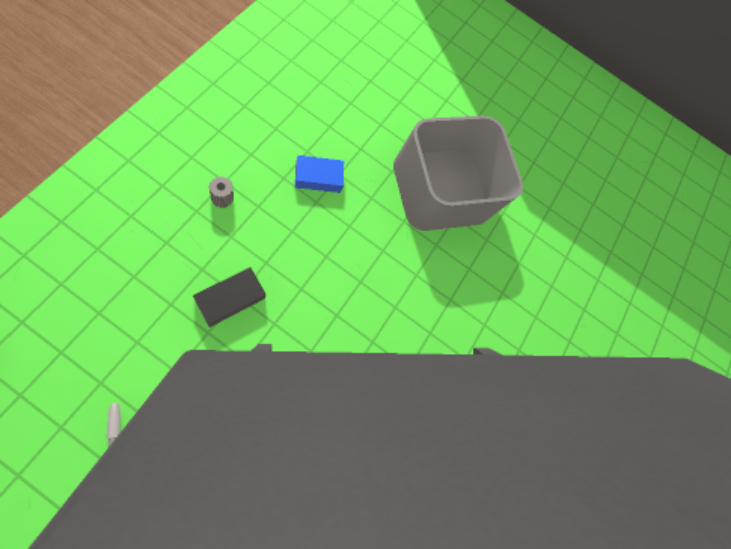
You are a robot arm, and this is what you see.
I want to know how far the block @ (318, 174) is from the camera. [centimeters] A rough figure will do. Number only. 43
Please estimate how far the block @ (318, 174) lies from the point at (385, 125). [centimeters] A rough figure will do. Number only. 12
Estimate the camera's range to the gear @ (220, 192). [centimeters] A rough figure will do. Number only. 39
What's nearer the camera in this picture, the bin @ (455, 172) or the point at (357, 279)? point at (357, 279)
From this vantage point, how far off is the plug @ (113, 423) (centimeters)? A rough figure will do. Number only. 32
